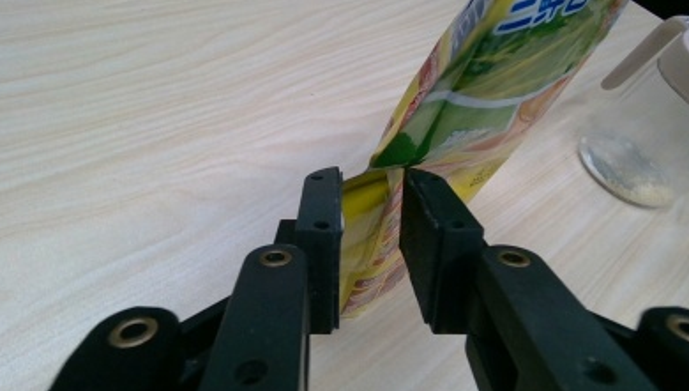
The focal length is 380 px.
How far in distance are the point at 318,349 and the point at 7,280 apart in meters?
0.134

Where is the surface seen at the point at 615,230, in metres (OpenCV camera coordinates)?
(0.182, 0.024, 0.254)

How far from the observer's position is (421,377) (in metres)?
0.172

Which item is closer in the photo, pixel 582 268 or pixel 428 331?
pixel 428 331

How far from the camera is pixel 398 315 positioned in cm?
18.7

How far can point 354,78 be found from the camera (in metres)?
0.286

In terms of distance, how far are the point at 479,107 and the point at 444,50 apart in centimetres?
2.1

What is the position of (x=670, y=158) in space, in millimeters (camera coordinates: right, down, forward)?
(208, -24, 243)

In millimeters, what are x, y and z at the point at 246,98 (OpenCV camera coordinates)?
(-64, -63, 250)

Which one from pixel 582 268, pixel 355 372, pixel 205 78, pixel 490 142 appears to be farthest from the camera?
pixel 205 78

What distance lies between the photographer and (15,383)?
139mm

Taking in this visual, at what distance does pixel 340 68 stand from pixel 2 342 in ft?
0.807

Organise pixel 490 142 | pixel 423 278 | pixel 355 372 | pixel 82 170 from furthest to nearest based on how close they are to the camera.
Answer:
pixel 82 170
pixel 355 372
pixel 490 142
pixel 423 278

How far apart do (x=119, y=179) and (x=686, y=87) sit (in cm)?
31.8

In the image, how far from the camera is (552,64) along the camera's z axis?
4.13 inches

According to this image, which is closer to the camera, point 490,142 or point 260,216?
point 490,142

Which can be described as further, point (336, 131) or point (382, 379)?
point (336, 131)

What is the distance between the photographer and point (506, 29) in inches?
3.42

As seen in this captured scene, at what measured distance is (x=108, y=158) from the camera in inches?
7.91

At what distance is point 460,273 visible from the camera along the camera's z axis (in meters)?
0.081

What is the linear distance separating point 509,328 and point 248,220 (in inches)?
6.22

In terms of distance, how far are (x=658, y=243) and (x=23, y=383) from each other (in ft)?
1.157

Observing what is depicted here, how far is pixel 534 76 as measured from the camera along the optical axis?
0.105 m
